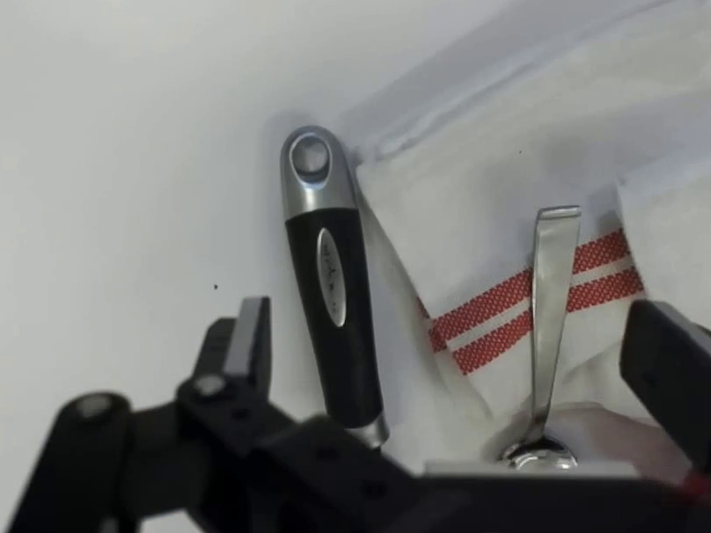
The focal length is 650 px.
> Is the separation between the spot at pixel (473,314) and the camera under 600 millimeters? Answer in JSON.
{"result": true}
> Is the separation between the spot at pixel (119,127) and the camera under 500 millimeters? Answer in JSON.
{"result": true}
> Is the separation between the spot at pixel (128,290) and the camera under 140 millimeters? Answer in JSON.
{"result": false}
